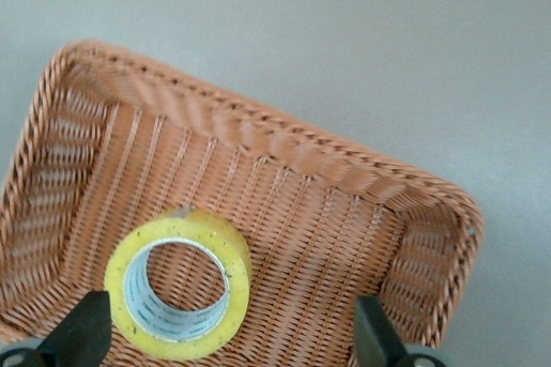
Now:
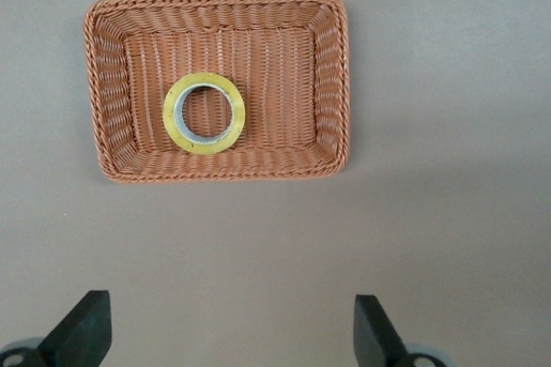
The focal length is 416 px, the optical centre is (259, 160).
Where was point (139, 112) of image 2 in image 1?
[86, 223]
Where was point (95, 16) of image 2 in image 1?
[71, 63]
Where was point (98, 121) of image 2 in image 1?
[0, 221]
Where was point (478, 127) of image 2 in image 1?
out of view
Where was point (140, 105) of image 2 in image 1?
[92, 213]
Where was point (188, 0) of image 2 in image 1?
[232, 105]
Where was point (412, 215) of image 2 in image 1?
out of view
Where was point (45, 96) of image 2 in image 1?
out of view
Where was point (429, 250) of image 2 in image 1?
out of view
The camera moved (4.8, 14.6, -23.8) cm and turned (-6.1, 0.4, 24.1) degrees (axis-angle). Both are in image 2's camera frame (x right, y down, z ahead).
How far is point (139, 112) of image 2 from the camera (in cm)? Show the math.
Match in image 1: (86, 223)
Lens distortion: small
With the camera's turn undone = (86, 223) rotated by (6.1, -0.4, -24.1) degrees = (117, 244)
Shift in y = 244 - 112 = 132 px
Pixels from centre = 244 - 160 = 84 px
Depth = (focal length * move down - pixels from centre * move ahead) / shift = (416 * 14.6 - 84 * (-23.8)) / 132 = (6073.6 - (-1999.2)) / 132 = 8072.8 / 132 = 61.2 cm
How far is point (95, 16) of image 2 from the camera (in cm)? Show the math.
Match in image 1: (71, 63)
Lens distortion: small
With the camera's turn undone = (71, 63) rotated by (6.1, -0.4, -24.1) degrees = (31, 105)
Shift in y = 105 - 16 = 89 px
Pixels from centre = 105 - 160 = -55 px
Depth = (focal length * move down - pixels from centre * move ahead) / shift = (416 * 14.6 - (-55) * (-23.8)) / 89 = (6073.6 - 1309) / 89 = 4764.6 / 89 = 53.5 cm
